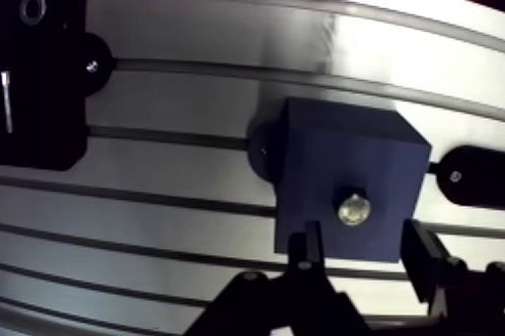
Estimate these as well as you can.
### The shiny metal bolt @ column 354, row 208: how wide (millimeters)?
17

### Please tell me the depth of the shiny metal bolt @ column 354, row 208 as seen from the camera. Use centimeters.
20.0

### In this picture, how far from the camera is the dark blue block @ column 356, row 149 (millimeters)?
193

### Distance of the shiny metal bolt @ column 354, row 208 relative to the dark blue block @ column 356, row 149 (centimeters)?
3.0

